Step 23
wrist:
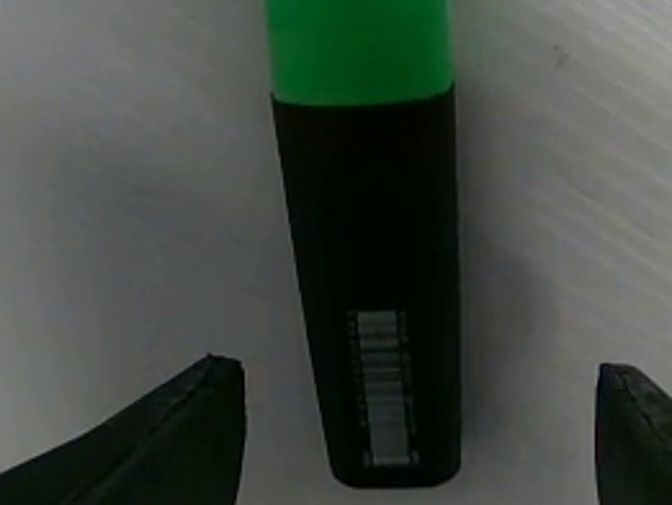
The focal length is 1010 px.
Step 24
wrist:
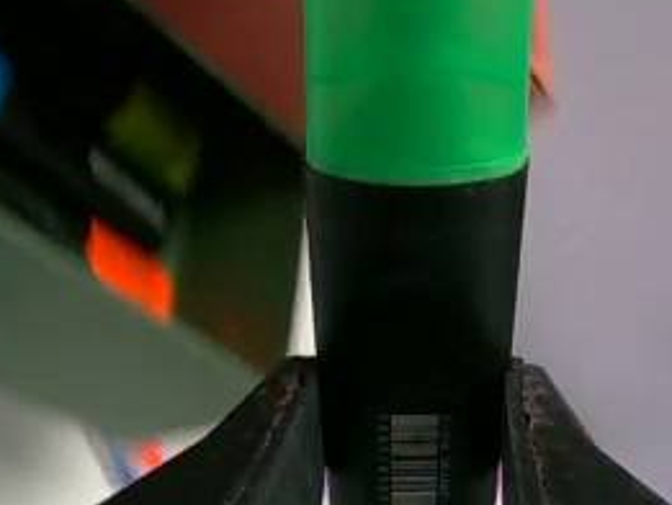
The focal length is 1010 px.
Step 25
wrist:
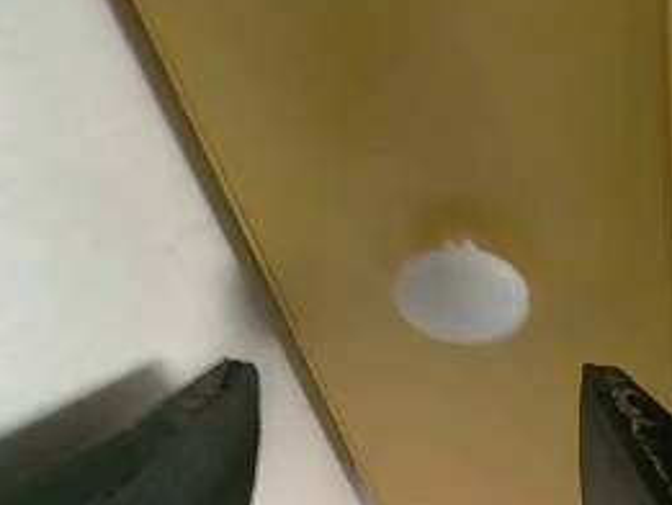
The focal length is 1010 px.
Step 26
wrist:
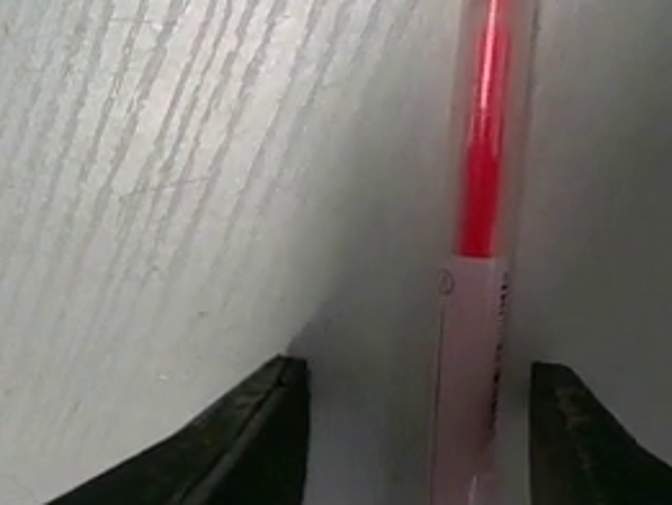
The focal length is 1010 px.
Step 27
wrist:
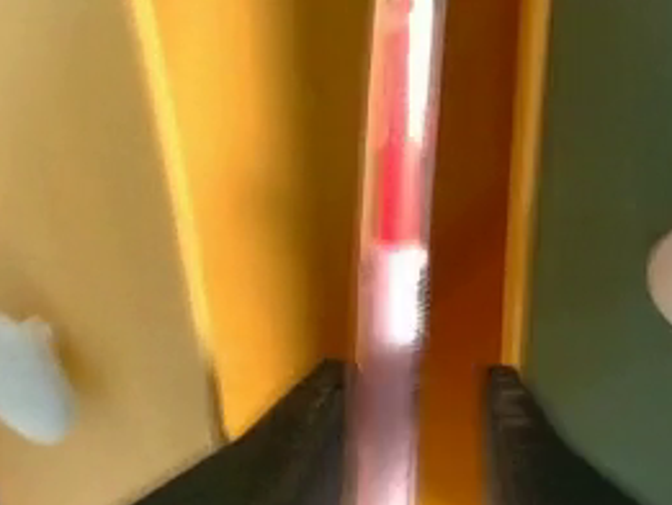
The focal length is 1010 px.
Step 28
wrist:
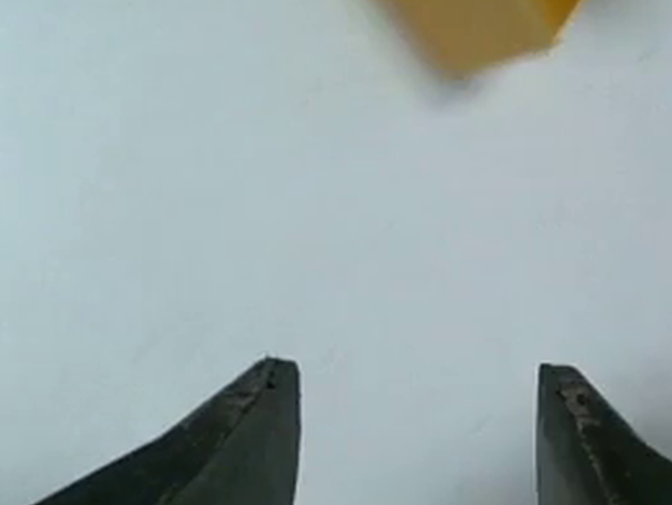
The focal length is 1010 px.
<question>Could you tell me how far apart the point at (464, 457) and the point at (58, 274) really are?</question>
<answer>17.8 centimetres.</answer>
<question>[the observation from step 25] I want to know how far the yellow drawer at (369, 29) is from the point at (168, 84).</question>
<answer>3.4 centimetres.</answer>
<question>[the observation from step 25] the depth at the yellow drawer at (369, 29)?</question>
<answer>13.4 centimetres.</answer>
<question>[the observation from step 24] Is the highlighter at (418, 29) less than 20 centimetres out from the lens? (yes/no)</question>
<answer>Yes.</answer>
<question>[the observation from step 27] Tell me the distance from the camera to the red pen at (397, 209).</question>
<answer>14.3 centimetres.</answer>
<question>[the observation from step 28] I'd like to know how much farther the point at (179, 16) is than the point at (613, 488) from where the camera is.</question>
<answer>26.2 centimetres.</answer>
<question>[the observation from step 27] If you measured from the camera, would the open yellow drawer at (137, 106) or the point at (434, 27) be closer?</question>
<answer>The open yellow drawer at (137, 106).</answer>
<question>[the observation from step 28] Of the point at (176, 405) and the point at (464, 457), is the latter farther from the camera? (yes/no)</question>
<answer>Yes.</answer>
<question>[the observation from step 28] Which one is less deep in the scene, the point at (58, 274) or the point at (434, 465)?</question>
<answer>The point at (58, 274).</answer>
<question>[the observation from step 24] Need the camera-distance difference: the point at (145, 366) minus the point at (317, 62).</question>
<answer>15.4 centimetres.</answer>
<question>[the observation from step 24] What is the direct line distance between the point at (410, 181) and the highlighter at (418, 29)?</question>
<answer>1.8 centimetres.</answer>
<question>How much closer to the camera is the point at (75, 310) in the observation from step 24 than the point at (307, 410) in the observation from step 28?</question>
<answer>11.5 centimetres.</answer>
